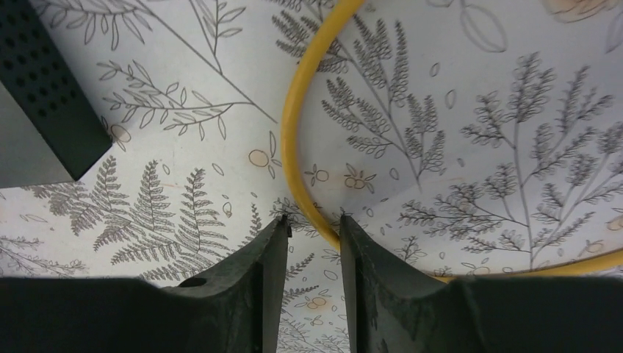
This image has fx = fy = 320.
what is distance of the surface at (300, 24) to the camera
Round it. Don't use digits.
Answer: ten centimetres
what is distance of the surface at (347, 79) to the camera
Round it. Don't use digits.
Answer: eleven centimetres
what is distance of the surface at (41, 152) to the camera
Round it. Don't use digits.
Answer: ten centimetres
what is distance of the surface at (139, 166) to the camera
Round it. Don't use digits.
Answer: fourteen centimetres
